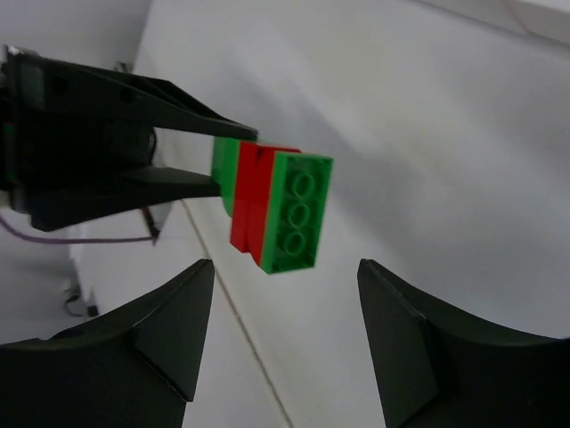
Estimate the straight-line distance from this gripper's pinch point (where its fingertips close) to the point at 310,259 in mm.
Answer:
47

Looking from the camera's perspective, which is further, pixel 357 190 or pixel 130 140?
pixel 357 190

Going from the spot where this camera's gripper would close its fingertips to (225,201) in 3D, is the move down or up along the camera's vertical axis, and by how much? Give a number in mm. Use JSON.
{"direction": "up", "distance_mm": 33}

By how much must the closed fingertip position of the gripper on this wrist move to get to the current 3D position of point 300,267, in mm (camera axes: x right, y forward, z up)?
(8, 42, -5)

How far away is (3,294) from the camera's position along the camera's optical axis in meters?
1.204

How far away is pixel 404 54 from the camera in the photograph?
289 millimetres

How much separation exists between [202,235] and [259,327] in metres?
0.171

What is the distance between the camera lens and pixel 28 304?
1.288 m

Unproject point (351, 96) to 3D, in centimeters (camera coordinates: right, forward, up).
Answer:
(5.6, 32.7, 11.4)

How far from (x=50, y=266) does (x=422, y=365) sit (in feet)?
4.727

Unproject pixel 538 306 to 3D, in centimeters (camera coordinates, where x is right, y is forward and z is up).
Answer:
(16.0, 22.4, -5.7)

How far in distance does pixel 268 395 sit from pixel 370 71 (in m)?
0.368

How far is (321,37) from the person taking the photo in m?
0.353

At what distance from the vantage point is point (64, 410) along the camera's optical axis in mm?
56

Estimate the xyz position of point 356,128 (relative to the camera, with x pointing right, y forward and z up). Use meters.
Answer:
(0.060, 0.323, 0.082)

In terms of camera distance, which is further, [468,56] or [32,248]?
[32,248]

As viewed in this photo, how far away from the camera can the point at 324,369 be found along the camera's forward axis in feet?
1.161

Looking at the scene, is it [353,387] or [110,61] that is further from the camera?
[110,61]

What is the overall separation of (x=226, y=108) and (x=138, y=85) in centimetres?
27.3

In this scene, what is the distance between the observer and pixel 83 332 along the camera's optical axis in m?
0.076

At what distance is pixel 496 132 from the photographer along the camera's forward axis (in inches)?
9.47

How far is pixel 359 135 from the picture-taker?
32.2 centimetres

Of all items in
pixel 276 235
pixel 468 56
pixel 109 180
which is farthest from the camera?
pixel 468 56

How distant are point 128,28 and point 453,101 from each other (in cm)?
75.3

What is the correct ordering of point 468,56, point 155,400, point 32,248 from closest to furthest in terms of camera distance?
point 155,400
point 468,56
point 32,248

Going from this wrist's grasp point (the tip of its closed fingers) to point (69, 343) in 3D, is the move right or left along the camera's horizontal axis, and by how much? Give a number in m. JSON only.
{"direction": "left", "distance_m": 0.039}

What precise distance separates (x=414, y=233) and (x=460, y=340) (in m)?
0.229
